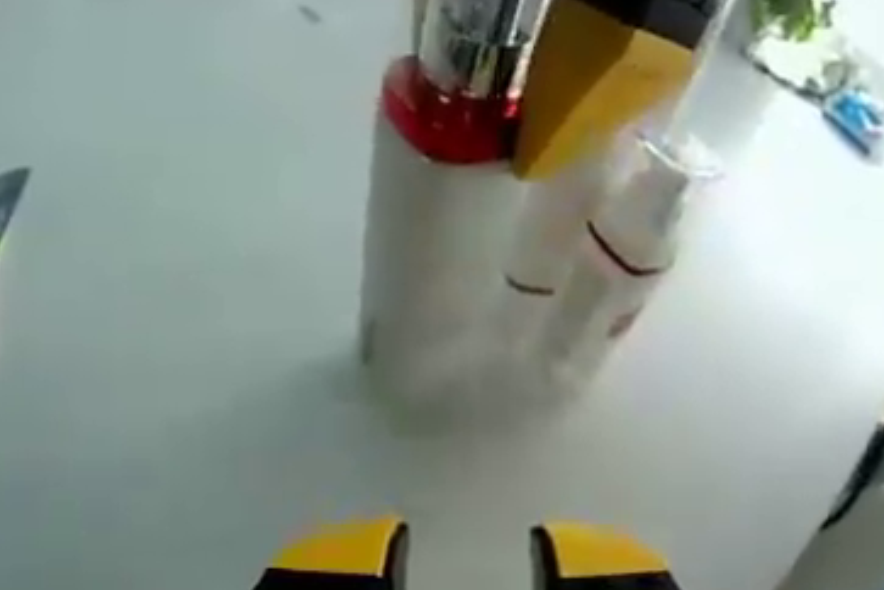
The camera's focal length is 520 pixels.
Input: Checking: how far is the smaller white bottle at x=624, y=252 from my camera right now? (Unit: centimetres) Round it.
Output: approximately 16 centimetres
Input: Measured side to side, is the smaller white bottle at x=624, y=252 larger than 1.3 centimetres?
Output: yes
